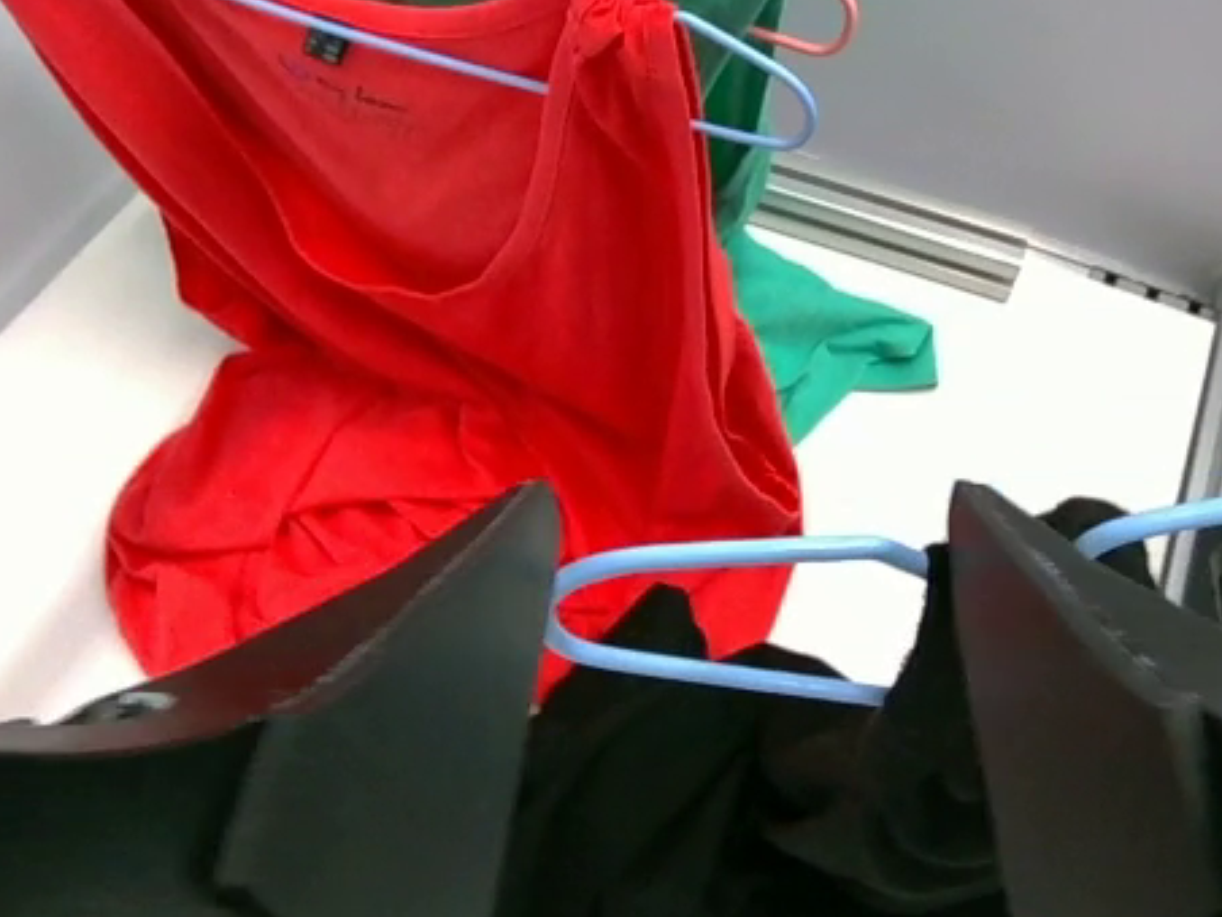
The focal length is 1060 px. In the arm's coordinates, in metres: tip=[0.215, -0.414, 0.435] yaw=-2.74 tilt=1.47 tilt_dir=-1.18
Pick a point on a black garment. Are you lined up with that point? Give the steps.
Black garment: at (704, 829)
Going straight down, the gripper lands at: (729, 889)
Error right in the picture ~ -0.011 m
Error up in the picture ~ 0.024 m
Picture right, in the arm's axes = (cos(yaw), sin(yaw)) = (cos(-2.74), sin(-2.74)) = (-0.920, -0.391)
Picture up, in the arm's axes = (-sin(yaw), cos(yaw)) = (0.391, -0.920)
Move = error right * picture right + error up * picture up = -0.011 * (-0.920, -0.391) + 0.024 * (0.391, -0.920) = (0.020, -0.018) m
Goal = tip + move = (0.215, -0.414) + (0.020, -0.018) = (0.235, -0.432) m
Distance to move = sqrt(0.020**2 + (-0.018)**2) = 0.027 m
Lined up (within 0.02 m)? 0.027 >= 0.02, so no
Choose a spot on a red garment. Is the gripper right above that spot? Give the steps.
Red garment: at (469, 274)
Going straight down, the gripper lands at: (729, 889)
Error right in the picture ~ -0.121 m
Error up in the picture ~ 0.236 m
Picture right, in the arm's axes = (cos(yaw), sin(yaw)) = (cos(-2.74), sin(-2.74)) = (-0.920, -0.391)
Picture up, in the arm's axes = (-sin(yaw), cos(yaw)) = (0.391, -0.920)
Move = error right * picture right + error up * picture up = -0.121 * (-0.920, -0.391) + 0.236 * (0.391, -0.920) = (0.204, -0.170) m
Goal = tip + move = (0.215, -0.414) + (0.204, -0.170) = (0.419, -0.584) m
Distance to move = sqrt(0.204**2 + (-0.170)**2) = 0.266 m
Lined up (within 0.02 m)? 0.266 >= 0.02, so no
